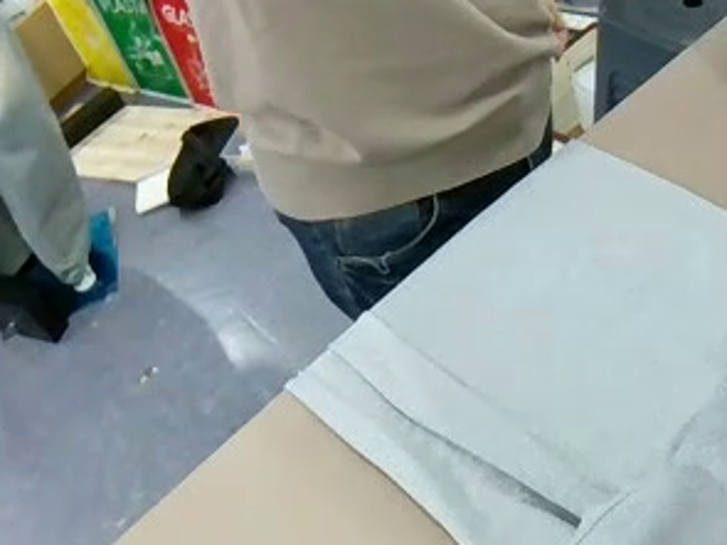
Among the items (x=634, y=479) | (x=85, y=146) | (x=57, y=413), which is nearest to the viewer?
(x=634, y=479)

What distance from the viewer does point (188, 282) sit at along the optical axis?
6.909 feet

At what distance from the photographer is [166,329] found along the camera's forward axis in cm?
202.3

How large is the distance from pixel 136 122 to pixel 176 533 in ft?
7.401

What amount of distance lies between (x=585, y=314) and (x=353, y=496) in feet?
0.666

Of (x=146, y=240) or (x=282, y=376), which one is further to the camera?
(x=146, y=240)

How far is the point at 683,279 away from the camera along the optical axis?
60.1 cm

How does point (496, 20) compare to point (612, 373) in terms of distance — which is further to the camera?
point (496, 20)

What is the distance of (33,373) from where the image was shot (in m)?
2.058

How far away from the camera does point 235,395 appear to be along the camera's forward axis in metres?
1.836

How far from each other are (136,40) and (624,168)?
213.6 cm

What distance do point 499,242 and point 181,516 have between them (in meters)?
0.308

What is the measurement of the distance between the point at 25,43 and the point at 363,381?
241.1 centimetres

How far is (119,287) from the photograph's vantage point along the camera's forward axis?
7.100 ft

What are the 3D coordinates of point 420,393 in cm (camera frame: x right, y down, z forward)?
(3.8, 8.2, 60.3)

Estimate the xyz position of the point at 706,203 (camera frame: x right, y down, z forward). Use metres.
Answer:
(0.256, -0.057, 0.640)

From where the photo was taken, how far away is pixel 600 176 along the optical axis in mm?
688

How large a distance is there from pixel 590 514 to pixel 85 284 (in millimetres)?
1883

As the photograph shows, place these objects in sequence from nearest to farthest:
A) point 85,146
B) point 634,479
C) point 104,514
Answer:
point 634,479, point 104,514, point 85,146

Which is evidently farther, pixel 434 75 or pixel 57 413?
pixel 57 413

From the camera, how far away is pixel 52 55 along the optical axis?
269.9 centimetres

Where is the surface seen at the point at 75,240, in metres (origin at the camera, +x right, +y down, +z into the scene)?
(-0.725, -0.094, 2.171)

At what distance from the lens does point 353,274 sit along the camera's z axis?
0.838 metres
